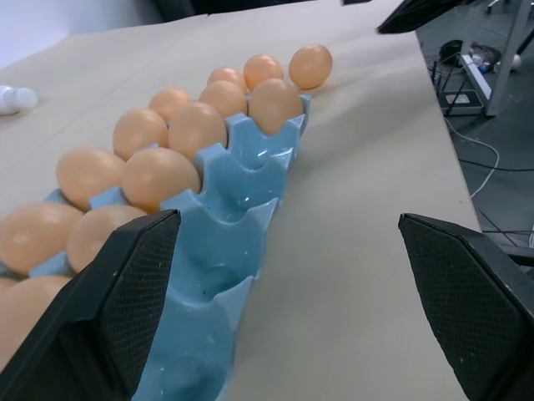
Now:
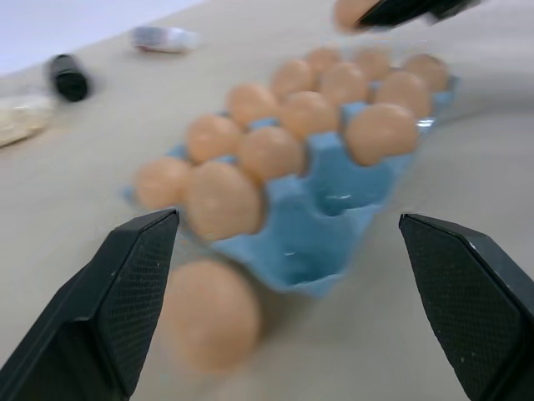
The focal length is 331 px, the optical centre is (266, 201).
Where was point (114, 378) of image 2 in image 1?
on the gripper
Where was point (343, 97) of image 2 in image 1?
[197, 141]
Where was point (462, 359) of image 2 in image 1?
on the gripper
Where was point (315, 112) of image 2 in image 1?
[164, 170]
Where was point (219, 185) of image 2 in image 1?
[41, 309]
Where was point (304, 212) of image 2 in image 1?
[168, 305]
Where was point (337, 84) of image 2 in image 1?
[187, 129]
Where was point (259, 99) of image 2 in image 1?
[99, 165]
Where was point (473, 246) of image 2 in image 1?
on the gripper
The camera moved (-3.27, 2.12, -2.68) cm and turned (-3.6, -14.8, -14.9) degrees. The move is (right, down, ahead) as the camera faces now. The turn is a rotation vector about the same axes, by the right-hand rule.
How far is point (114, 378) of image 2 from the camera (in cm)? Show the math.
Same point in image 1: it moves with the camera, so can't triangulate
Estimated depth ≈ 6.3 cm
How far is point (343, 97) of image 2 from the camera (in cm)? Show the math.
Same point in image 1: (197, 141)
Lens distortion: small
With the camera's turn undone = (197, 141) rotated by (3.6, 14.8, 14.9) degrees = (303, 116)
Parallax in x = 303 - 343 = -40 px
Pixels from centre = 303 - 266 = 37 px
Depth = (focal length * move right - pixels from centre * move ahead) / parallax = (331 * (-3.27) - 37 * (-2.68)) / (-40) = (-1082.37 - (-99.16)) / (-40) = -983.21 / (-40) = 24.6 cm
